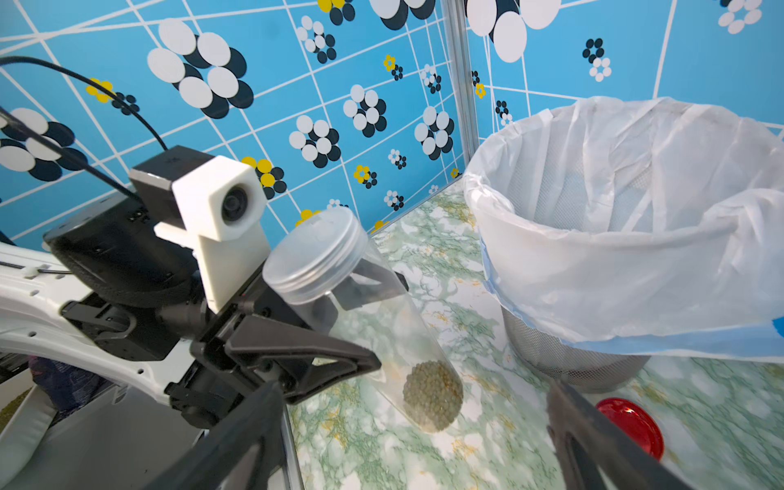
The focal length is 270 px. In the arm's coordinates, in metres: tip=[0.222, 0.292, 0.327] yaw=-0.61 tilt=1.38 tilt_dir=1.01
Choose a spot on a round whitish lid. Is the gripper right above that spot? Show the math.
Round whitish lid: at (317, 256)
Where the gripper would land: below the picture
Gap right in the picture ≈ -0.038 m
Gap up in the picture ≈ 0.051 m
Picture right, in the arm's axes = (cos(yaw), sin(yaw)) = (cos(-0.61), sin(-0.61)) = (0.820, -0.573)
Picture up, in the arm's axes = (-sin(yaw), cos(yaw)) = (0.573, 0.820)
Move = gap right × picture right + gap up × picture up = -0.038 × (0.820, -0.573) + 0.051 × (0.573, 0.820) = (-0.002, 0.064) m
Goal = tip + move = (0.222, 0.292) + (-0.002, 0.064) = (0.220, 0.356) m
Length of the move = √((-0.002)² + 0.064²) = 0.064 m
Lined up (within 0.02 m)? 0.064 ≥ 0.02, so no
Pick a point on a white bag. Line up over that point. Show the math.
White bag: at (624, 201)
Where the gripper would land: below the picture
Gap right in the picture ≈ 0.250 m
Gap up in the picture ≈ 0.265 m
Picture right, in the arm's axes = (cos(yaw), sin(yaw)) = (cos(-0.61), sin(-0.61)) = (0.820, -0.573)
Picture up, in the arm's axes = (-sin(yaw), cos(yaw)) = (0.573, 0.820)
Move = gap right × picture right + gap up × picture up = 0.250 × (0.820, -0.573) + 0.265 × (0.573, 0.820) = (0.357, 0.074) m
Goal = tip + move = (0.222, 0.292) + (0.357, 0.074) = (0.579, 0.366) m
Length of the move = √(0.357² + 0.074²) = 0.365 m
Lined up before moving (within 0.02 m)? 0.365 ≥ 0.02, so no
